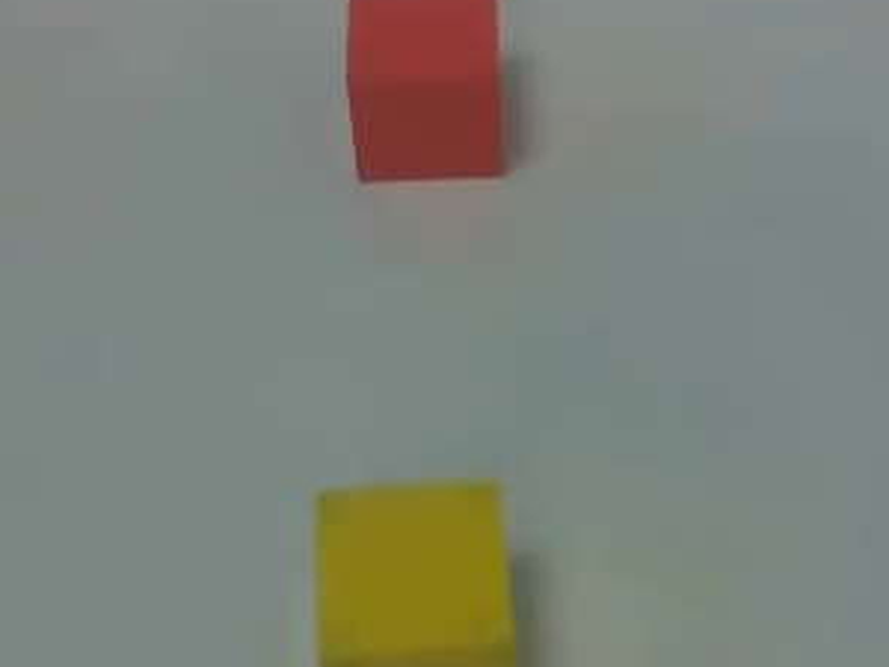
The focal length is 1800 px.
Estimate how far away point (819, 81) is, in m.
0.52
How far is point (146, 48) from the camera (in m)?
0.54
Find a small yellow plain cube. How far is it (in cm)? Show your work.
Pixel: (419, 612)
Endpoints: (319, 616), (514, 604)
Apparent span = sqrt((514 - 319)^2 + (616 - 604)^2) = 195 px
Physical span ≈ 4.0 cm
Depth = focal length * physical span / apparent span = 1800 * 4.0 / 195 = 36.9 cm
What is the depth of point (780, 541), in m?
0.42
